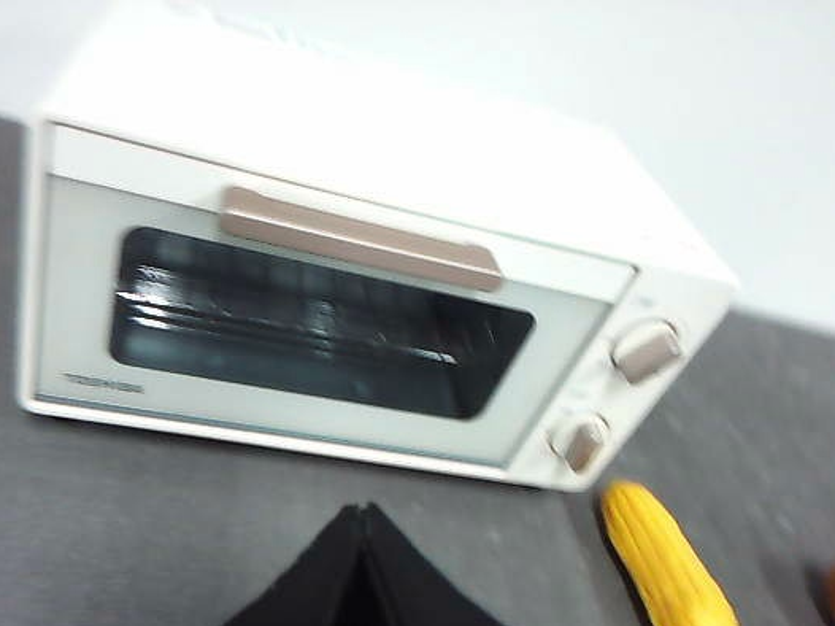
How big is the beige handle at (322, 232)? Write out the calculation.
True span ~ 13.0 cm
Opposite edges: (223, 208), (500, 275)
Span in pixels = sqrt((500 - 223)**2 + (275 - 208)**2) = 285 px
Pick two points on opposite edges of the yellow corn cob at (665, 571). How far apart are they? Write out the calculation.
True span ~ 4.4 cm
Opposite edges: (637, 589), (695, 554)
Span in pixels = sqrt((695 - 637)**2 + (589 - 554)**2) = 68 px
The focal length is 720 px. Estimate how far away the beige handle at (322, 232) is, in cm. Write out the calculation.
Depth = focal length * true span / span in pixels = 720 * 13.0 / 285 = 32.8 cm
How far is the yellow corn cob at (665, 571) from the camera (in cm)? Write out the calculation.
Depth = focal length * true span / span in pixels = 720 * 4.4 / 68 = 46.6 cm
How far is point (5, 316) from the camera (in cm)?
48.5
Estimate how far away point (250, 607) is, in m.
0.092
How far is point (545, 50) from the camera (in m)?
0.669
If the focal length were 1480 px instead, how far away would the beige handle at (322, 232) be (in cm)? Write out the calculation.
Depth = focal length * true span / span in pixels = 1480 * 13.0 / 285 = 67.5 cm
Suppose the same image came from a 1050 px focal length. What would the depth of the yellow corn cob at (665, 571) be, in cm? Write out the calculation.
Depth = focal length * true span / span in pixels = 1050 * 4.4 / 68 = 67.9 cm
